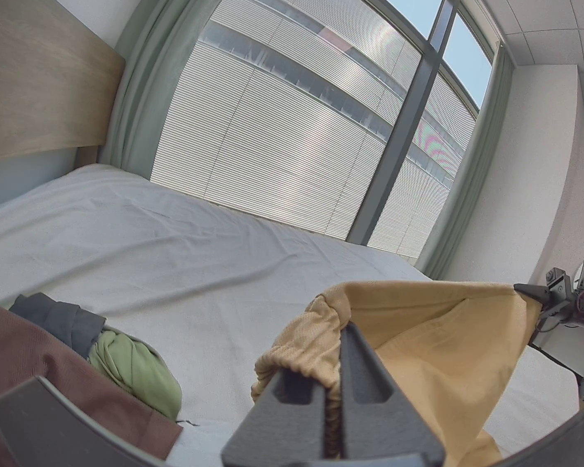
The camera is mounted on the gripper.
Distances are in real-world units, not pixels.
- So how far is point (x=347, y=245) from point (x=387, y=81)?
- 119.9 centimetres
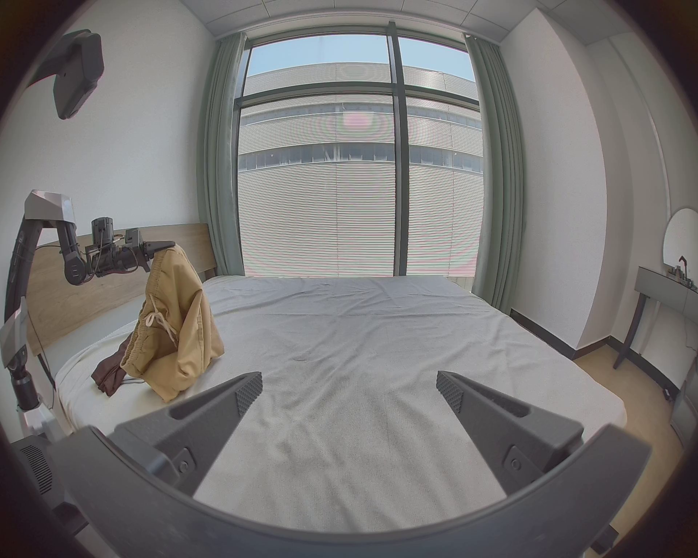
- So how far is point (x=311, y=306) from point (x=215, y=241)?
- 113.4 centimetres
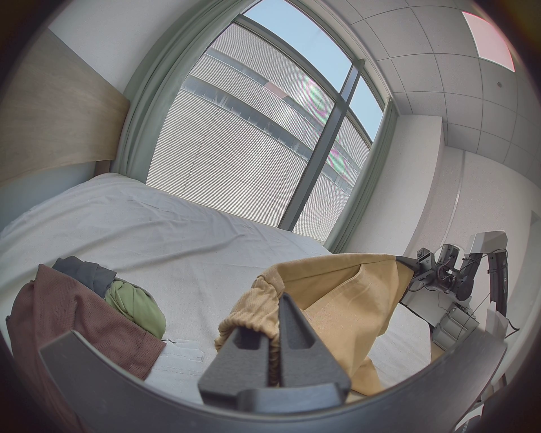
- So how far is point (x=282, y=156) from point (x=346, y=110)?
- 99.4 centimetres
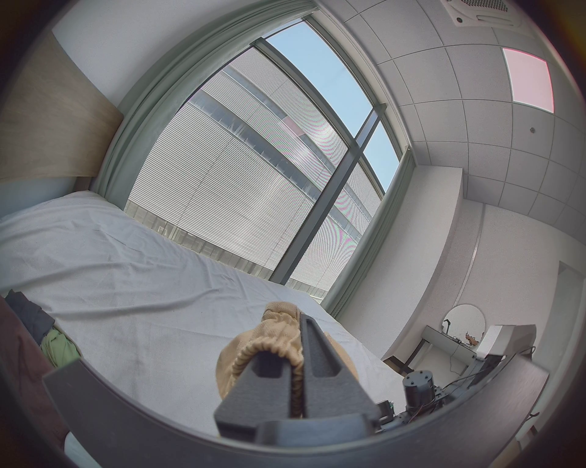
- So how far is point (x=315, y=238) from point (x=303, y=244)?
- 19.3 centimetres
